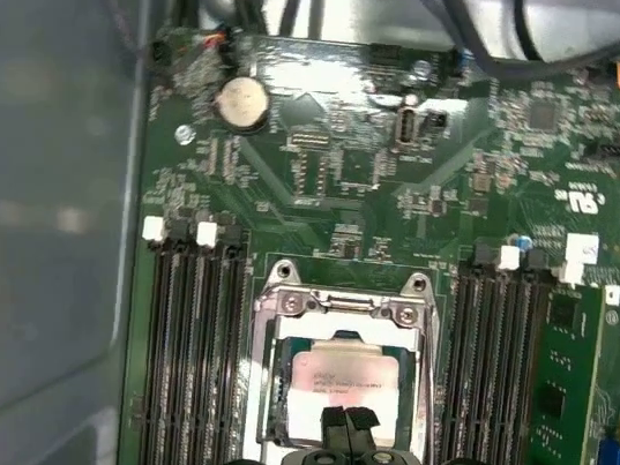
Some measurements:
true distance the cpu cover at (338, 306) to the surface at (206, 368): 6.1 cm
lens-to-cpu cover at (338, 306) distance: 18.4 cm
distance from camera to the motherboard at (333, 167): 19.0 cm
